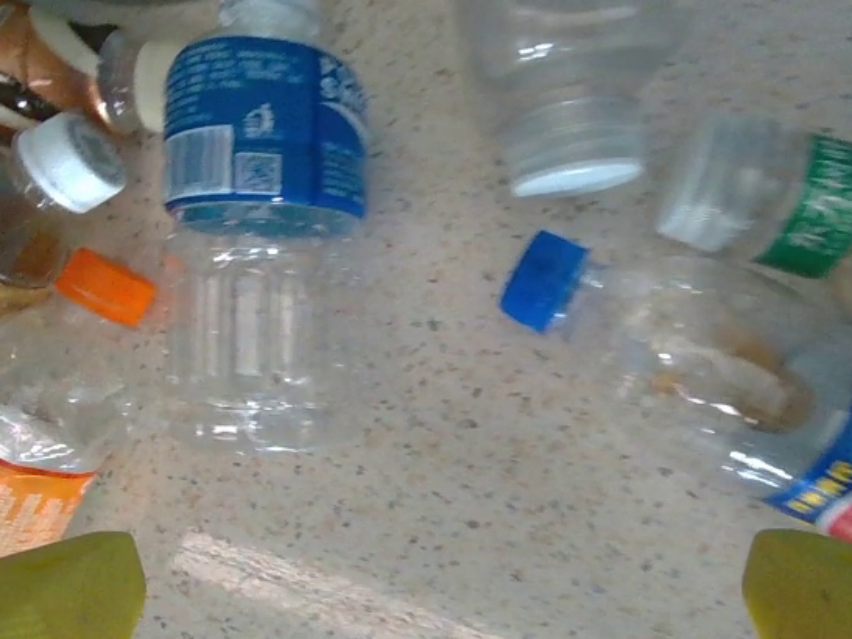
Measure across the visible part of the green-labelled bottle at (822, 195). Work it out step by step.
True span ≈ 3.8 cm
Edges: (789, 272), (846, 140)
Span in the image = √((846 − 789)² + (272 − 140)²) = 144 px
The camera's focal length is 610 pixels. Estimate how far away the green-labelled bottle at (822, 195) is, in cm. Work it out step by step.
Depth = focal length × true span ÷ span in the image = 610 × 3.8 ÷ 144 = 16.1 cm
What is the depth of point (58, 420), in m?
0.203
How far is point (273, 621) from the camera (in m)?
0.231
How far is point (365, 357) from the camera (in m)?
0.227
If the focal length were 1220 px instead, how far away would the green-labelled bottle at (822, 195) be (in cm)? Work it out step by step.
Depth = focal length × true span ÷ span in the image = 1220 × 3.8 ÷ 144 = 32.2 cm
